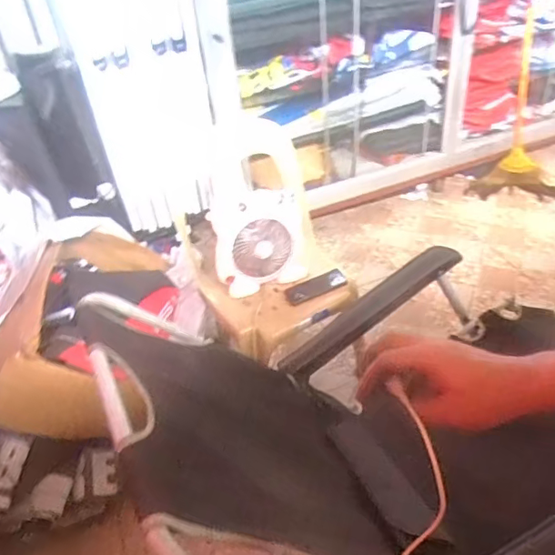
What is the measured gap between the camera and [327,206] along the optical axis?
231.7 centimetres

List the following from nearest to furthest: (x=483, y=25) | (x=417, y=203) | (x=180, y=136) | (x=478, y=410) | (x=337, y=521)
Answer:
(x=478, y=410), (x=337, y=521), (x=180, y=136), (x=483, y=25), (x=417, y=203)

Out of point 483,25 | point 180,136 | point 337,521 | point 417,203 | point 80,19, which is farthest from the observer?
point 417,203

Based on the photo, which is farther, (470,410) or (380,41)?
(380,41)

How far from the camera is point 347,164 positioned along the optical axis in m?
2.392

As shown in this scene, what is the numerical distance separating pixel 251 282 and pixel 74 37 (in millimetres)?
995

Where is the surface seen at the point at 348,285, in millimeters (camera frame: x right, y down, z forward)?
(191, 21, 1408)

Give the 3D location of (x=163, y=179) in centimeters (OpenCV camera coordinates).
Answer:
(-44.3, -37.9, 203.8)

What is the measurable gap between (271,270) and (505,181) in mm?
1601

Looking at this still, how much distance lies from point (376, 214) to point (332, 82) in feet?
2.041

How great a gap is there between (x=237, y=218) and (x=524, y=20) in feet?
5.775

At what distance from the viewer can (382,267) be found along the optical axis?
205.4 cm

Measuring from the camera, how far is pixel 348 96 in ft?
6.908

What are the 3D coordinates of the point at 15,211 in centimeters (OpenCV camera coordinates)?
(-89.7, -22.6, 180.2)

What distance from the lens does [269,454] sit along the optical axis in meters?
0.763

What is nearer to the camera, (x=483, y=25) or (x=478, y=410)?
(x=478, y=410)

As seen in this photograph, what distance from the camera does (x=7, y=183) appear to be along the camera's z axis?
1.756 metres

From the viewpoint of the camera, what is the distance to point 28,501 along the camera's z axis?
48.48 inches

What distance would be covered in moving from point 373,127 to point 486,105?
573 millimetres

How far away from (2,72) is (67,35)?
9.17 inches

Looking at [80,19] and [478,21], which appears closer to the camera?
[80,19]

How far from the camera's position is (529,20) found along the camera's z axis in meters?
2.287

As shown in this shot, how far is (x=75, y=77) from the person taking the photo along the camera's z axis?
1.684 m
